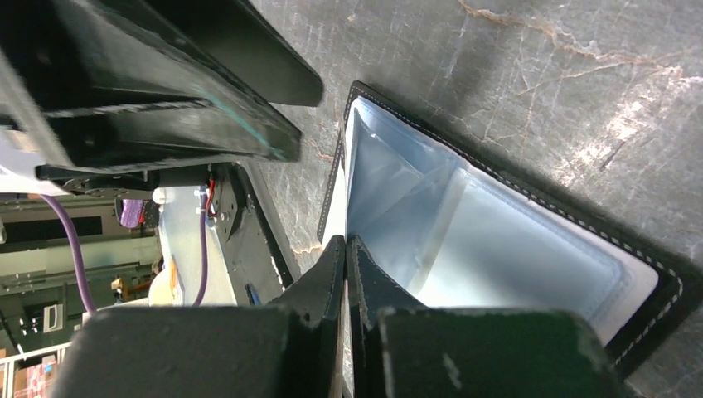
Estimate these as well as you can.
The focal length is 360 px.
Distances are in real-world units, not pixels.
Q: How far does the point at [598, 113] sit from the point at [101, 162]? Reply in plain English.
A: 16.3 centimetres or so.
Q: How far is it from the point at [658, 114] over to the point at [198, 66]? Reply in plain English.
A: Straight line: 12.9 centimetres.
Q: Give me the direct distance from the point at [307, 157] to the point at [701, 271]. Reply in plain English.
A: Around 20.3 centimetres, point to point.
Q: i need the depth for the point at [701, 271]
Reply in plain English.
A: It's 8.7 centimetres away.
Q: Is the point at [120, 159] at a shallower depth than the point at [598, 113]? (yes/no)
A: No
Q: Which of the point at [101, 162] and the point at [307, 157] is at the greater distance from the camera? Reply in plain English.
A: The point at [307, 157], by depth.
